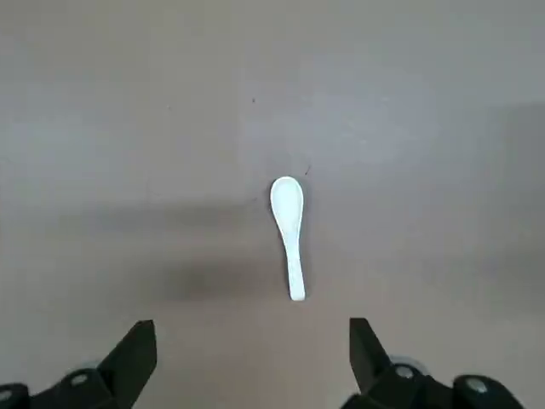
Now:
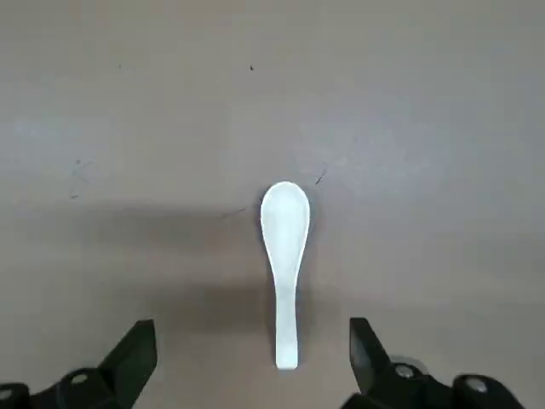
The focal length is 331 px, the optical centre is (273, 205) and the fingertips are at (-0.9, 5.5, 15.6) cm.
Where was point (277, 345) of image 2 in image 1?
[290, 283]
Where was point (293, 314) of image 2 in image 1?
[298, 262]
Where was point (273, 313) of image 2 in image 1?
[285, 263]
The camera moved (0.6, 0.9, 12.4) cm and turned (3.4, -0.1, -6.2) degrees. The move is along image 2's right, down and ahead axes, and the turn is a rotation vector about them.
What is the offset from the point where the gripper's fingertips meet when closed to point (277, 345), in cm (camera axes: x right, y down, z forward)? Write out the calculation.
In image 1: (290, 283)
Lens distortion: small
Corrected for the turn = (290, 283) rotated by (-3.4, 0.1, 6.2) degrees = (281, 305)
Shift in y = 305 - 345 = -40 px
Pixels from centre = 305 - 205 = 100 px
Depth = (focal length · move down - pixels from centre · move ahead) / shift = (331 · 0.9 - 100 · 12.4) / (-40) = (297.9 - 1240) / (-40) = -942.1 / (-40) = 23.6 cm
Right of the camera = (x - centre x) · depth / focal length = (277 - 273) · 23.6 / 331 = 0.3 cm
Down from the camera = (y - centre y) · depth / focal length = (345 - 205) · 23.6 / 331 = 10.0 cm
Offset = (right, down, depth) - fingertips = (0.3, 10.0, 23.6) - (-0.9, 5.5, 15.6) = (1.2, 4.5, 8.0) cm
Between the fingers? no
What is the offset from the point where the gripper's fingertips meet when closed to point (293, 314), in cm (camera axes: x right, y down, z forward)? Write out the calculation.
In image 1: (298, 262)
Lens distortion: small
Corrected for the turn = (298, 262) rotated by (-3.4, 0.1, 6.2) degrees = (291, 285)
Shift in y = 285 - 314 = -29 px
Pixels from centre = 285 - 205 = 80 px
Depth = (focal length · move down - pixels from centre · move ahead) / shift = (331 · 0.9 - 80 · 12.4) / (-29) = (297.9 - 992) / (-29) = -694.1 / (-29) = 23.9 cm
Right of the camera = (x - centre x) · depth / focal length = (293 - 273) · 23.9 / 331 = 1.4 cm
Down from the camera = (y - centre y) · depth / focal length = (314 - 205) · 23.9 / 331 = 7.9 cm
Offset = (right, down, depth) - fingertips = (1.4, 7.9, 23.9) - (-0.9, 5.5, 15.6) = (2.3, 2.4, 8.3) cm
Between the fingers? no
